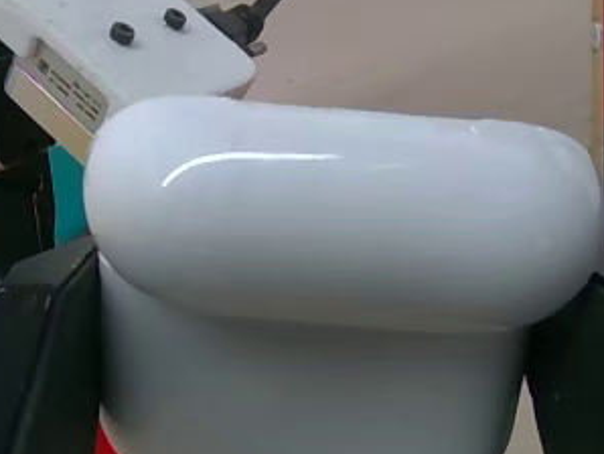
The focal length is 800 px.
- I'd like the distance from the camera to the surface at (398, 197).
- 0.074 m
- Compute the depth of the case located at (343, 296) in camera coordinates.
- 0.076 m
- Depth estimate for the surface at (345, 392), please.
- 0.088 m
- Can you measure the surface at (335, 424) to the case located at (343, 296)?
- 0.020 m
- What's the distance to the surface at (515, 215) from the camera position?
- 0.074 m
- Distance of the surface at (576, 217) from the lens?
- 0.076 m
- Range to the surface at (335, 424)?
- 0.089 m
